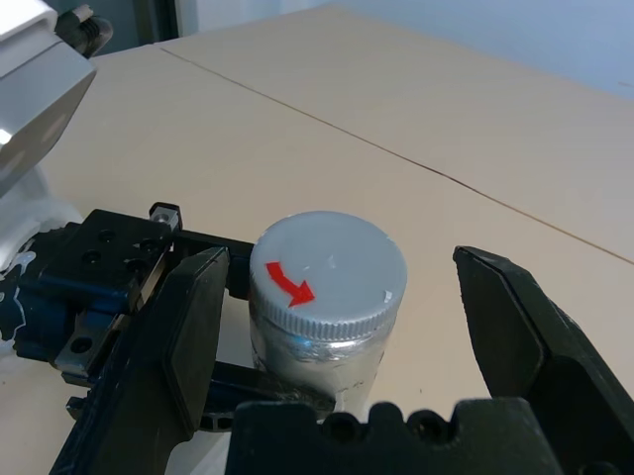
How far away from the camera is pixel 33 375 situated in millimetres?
270

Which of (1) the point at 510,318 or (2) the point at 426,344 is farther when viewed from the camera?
(2) the point at 426,344

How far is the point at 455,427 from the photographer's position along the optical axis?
0.061 meters

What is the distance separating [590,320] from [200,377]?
0.393 meters

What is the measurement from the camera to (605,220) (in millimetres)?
480

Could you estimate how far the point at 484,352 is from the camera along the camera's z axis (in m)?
0.106

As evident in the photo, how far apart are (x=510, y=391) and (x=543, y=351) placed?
1.8 cm

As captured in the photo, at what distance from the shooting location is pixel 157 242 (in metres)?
0.168

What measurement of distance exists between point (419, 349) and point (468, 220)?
198 mm

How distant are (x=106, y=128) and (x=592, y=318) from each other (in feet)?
2.020

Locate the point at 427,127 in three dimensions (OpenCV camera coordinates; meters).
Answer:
(0.185, -0.177, 0.624)

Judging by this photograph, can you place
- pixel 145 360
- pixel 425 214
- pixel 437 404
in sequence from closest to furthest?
pixel 145 360
pixel 437 404
pixel 425 214

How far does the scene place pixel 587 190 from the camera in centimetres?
52.5

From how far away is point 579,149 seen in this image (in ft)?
2.007

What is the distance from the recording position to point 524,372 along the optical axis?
0.086 metres

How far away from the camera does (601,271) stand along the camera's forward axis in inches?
16.23

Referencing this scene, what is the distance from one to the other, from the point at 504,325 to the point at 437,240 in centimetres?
33.8

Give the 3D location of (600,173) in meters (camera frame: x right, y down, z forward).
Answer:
(0.419, -0.093, 0.562)

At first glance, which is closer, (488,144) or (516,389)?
(516,389)

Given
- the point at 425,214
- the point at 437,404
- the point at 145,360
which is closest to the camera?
the point at 145,360

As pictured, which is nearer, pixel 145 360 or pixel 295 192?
pixel 145 360

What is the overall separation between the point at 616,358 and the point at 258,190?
38.2cm

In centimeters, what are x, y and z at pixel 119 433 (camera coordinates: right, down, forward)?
(-3.3, 3.4, 6.7)
